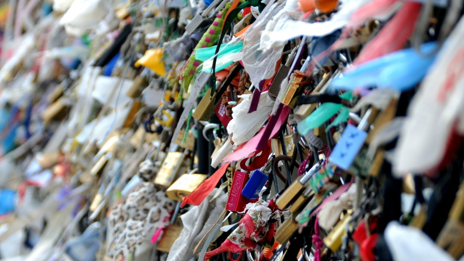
* **the plastic bag near column 388, row 71 depth (from camera):** 80 cm
* **the blue padlock near column 350, row 143 measured length:** 6 cm
* **camera range to the padlock near column 462, row 200:** 80 cm
